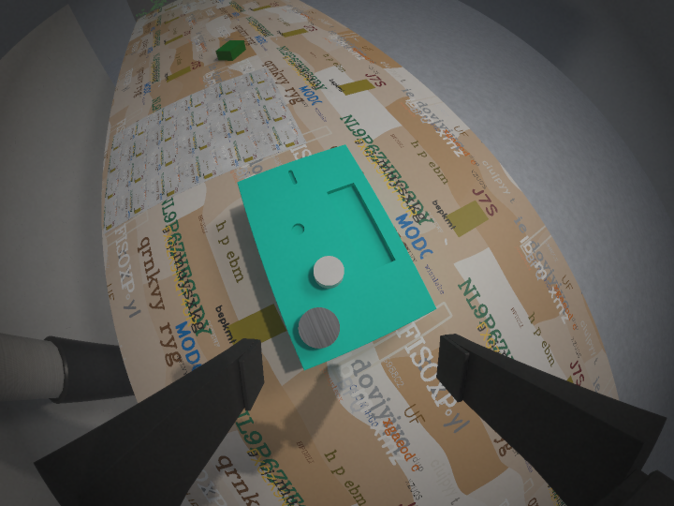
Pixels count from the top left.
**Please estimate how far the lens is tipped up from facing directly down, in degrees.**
20 degrees

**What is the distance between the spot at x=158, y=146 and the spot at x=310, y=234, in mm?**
290 mm

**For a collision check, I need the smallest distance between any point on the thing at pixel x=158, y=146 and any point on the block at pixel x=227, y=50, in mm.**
69 mm

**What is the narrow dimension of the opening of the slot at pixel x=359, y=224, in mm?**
26 mm

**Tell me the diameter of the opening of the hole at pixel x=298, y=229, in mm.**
11 mm

